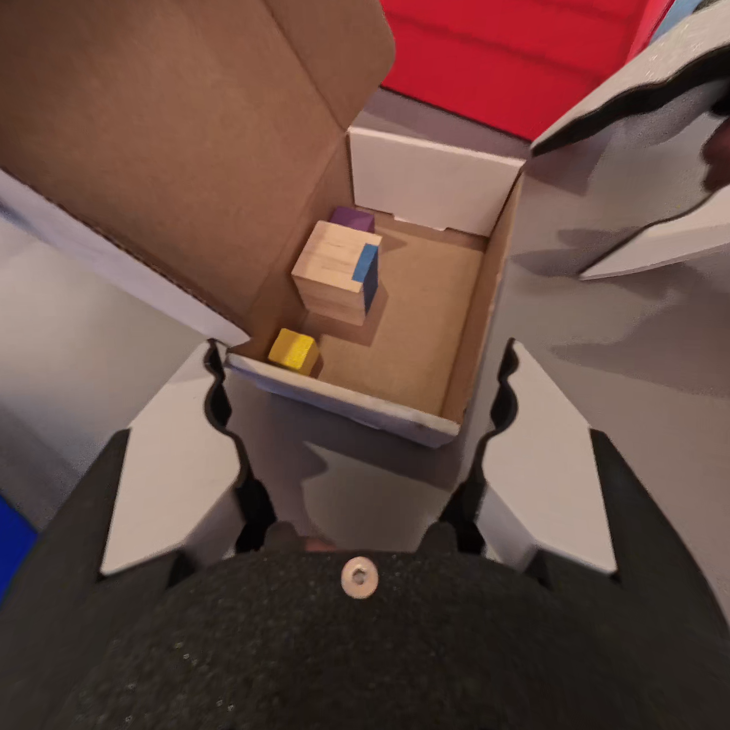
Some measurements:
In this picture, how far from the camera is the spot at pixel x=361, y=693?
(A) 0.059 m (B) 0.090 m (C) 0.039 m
(C) 0.039 m
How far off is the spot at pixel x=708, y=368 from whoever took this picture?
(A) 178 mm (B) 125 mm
(A) 178 mm
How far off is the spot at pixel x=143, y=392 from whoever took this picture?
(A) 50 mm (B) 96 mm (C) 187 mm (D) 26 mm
(C) 187 mm
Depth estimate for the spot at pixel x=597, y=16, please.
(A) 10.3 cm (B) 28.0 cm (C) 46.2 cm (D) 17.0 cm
(D) 17.0 cm
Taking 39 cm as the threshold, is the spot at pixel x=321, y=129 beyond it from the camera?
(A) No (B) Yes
(A) No
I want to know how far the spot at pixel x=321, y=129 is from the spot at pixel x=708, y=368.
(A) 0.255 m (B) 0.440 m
(A) 0.255 m
